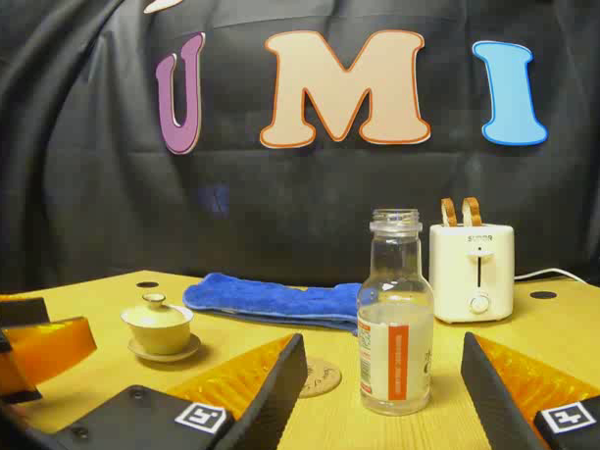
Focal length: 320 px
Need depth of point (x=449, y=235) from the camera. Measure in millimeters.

~447 mm

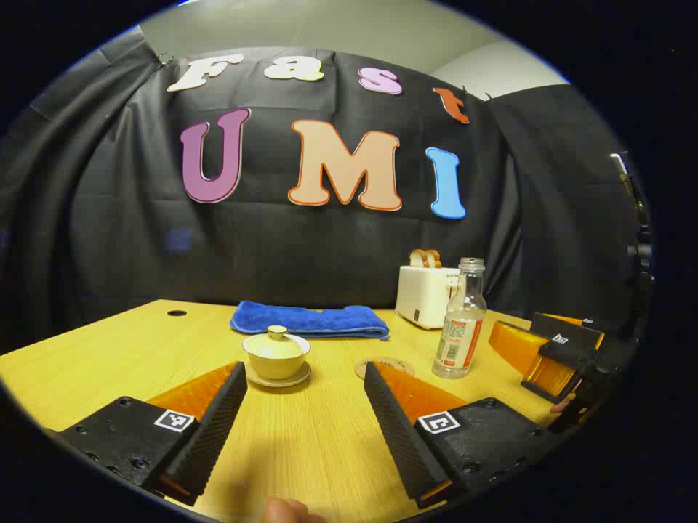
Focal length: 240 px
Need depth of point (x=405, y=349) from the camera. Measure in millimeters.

~400 mm

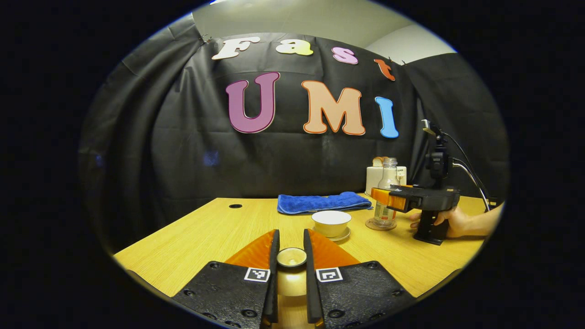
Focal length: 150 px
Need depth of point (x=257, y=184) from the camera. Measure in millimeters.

~655 mm

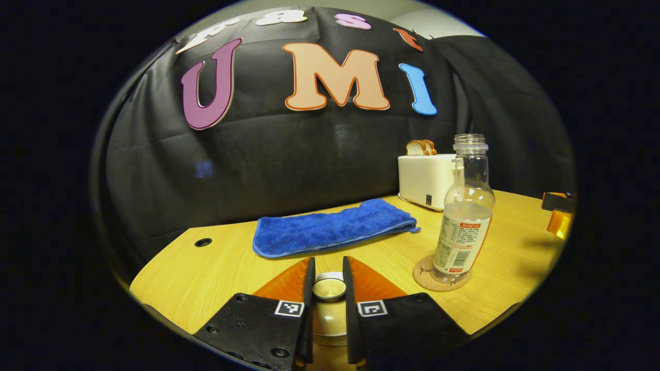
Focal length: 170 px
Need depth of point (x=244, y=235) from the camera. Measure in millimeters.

~374 mm

